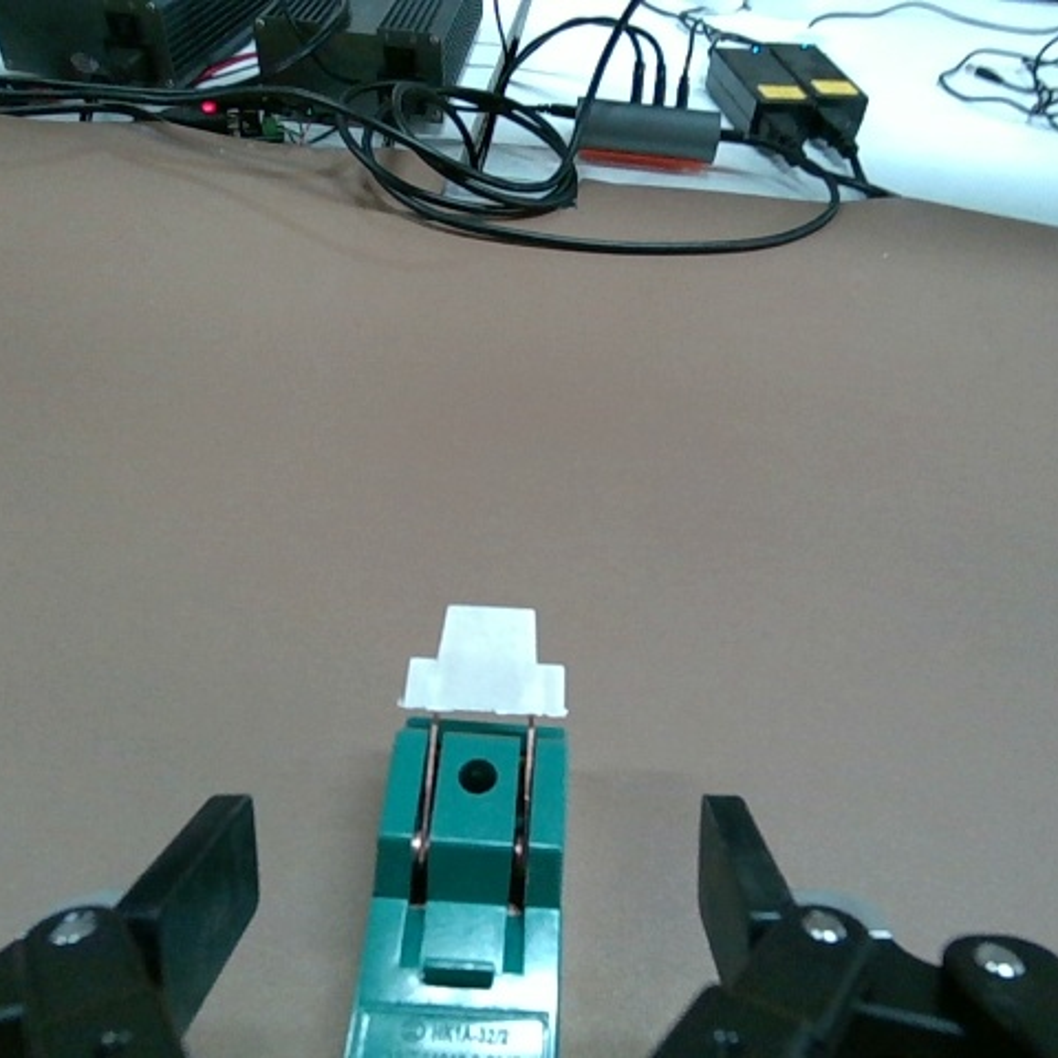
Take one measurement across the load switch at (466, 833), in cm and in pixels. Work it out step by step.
Actual span: about 4.0 cm
Edges: (378, 830), (563, 838)
Apparent span = sqrt((563 - 378)^2 + (838 - 830)^2) = 185 px
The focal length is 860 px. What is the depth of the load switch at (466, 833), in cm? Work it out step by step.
Depth = focal length * actual span / apparent span = 860 * 4.0 / 185 = 18.6 cm
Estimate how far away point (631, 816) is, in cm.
24.0
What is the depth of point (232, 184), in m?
0.483
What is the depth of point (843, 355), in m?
0.408
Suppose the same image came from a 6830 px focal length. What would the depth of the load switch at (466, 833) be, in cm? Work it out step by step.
Depth = focal length * actual span / apparent span = 6830 * 4.0 / 185 = 147.7 cm
